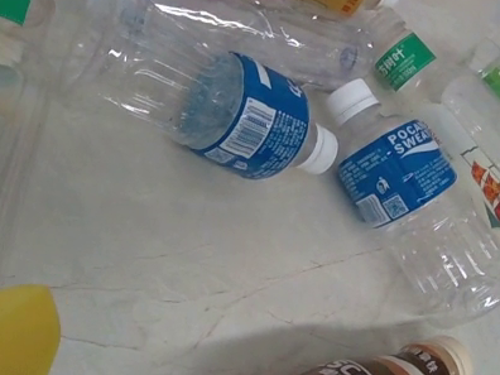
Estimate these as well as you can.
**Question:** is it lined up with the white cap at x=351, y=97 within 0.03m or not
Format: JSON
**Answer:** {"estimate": false}

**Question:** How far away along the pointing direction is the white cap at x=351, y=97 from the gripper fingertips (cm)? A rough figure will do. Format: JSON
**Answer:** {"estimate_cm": 23}

